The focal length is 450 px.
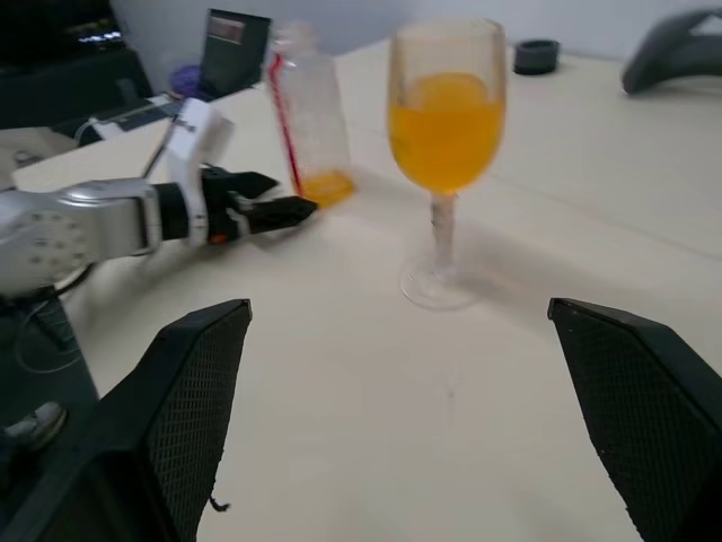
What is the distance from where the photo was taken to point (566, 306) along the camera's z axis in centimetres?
9.6

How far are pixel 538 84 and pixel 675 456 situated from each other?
2.100 ft

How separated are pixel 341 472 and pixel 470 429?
2.82 inches

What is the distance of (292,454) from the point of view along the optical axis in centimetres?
23.5

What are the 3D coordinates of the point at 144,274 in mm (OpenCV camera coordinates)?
(-178, 2, 374)

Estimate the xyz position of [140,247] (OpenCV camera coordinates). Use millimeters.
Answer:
(-170, -20, 349)

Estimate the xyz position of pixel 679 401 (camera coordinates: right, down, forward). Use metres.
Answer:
(0.046, 0.018, 0.063)

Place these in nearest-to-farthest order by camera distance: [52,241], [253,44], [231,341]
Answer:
[231,341], [52,241], [253,44]

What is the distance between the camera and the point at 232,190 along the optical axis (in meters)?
0.389

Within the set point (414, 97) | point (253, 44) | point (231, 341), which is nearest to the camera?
point (231, 341)

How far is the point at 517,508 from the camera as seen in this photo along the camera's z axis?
20.3 cm

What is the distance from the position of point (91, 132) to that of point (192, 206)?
0.859m

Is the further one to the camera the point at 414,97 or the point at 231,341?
the point at 414,97

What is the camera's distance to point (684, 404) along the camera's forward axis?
0.204ft

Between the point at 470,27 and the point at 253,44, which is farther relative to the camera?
the point at 253,44

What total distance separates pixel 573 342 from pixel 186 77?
1222mm

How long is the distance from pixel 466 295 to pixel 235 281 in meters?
0.179

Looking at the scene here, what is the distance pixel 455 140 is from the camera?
0.747 feet

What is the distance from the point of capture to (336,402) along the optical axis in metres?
0.258

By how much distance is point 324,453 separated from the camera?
234 mm

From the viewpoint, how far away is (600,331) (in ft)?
0.272

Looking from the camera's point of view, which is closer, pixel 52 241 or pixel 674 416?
pixel 674 416

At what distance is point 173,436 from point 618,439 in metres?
0.074
